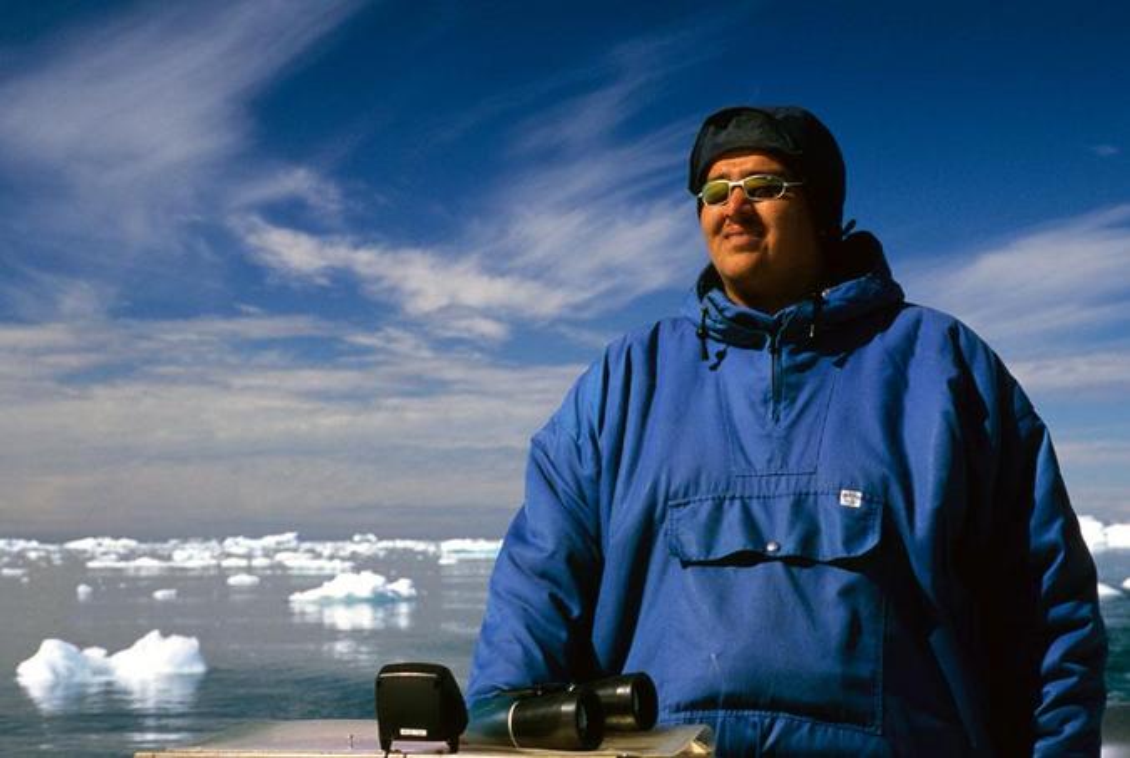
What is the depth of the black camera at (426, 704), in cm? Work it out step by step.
Endpoints: (386, 664), (386, 757)
Actual span ≈ 8.9 cm
Span in the image = 757 - 664 = 93 px
Focal length ≈ 1290 px
Distance from the camera = focal length × actual span / span in the image = 1290 × 8.9 / 93 = 123.5 cm
